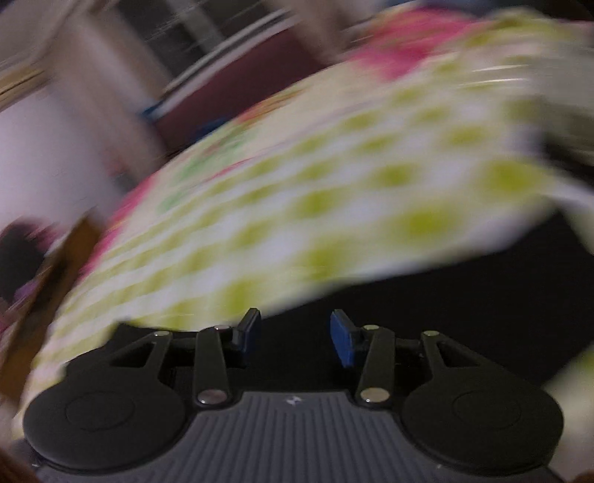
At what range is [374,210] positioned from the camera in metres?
0.286

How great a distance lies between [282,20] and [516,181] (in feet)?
6.700

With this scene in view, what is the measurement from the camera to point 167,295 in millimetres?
398

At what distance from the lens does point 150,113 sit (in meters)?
1.953

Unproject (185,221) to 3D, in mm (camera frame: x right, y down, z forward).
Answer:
(-228, -54, 557)

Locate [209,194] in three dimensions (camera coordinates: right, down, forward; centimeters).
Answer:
(-18.3, -11.5, 58.1)

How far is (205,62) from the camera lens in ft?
5.771

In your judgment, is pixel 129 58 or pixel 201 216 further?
pixel 129 58

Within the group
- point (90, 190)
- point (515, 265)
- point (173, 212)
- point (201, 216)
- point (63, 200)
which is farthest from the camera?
point (90, 190)

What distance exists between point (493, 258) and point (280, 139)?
533mm

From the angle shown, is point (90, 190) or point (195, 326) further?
point (90, 190)

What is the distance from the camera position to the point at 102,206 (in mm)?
1904

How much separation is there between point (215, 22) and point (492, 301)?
8.109 ft

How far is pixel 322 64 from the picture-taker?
158.0 centimetres

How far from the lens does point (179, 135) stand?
1.976 meters

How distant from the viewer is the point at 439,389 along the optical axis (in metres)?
0.053

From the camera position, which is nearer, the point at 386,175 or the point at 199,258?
the point at 386,175

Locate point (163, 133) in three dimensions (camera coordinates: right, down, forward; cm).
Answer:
(-107.8, -95.1, 199.8)

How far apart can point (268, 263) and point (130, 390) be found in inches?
10.68

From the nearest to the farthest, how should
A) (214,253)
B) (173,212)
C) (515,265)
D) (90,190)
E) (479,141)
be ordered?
(515,265) < (479,141) < (214,253) < (173,212) < (90,190)

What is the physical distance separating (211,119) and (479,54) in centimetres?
192.8

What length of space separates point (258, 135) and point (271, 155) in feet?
0.612

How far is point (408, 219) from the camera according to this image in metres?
0.249
